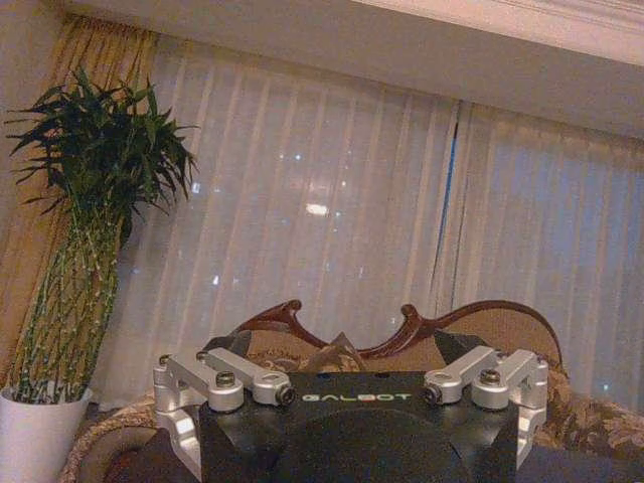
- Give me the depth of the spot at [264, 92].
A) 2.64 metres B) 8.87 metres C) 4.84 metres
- A)
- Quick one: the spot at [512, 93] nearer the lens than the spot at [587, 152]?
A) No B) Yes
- B)
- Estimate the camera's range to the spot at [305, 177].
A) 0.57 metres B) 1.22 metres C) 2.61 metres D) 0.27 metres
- C)
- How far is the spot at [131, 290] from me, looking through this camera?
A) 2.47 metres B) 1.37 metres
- A)
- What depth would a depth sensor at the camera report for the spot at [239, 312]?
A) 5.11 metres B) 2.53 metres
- B)
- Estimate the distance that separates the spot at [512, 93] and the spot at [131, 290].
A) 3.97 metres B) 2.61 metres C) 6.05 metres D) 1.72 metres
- B)
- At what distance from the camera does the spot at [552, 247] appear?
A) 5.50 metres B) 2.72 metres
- B)
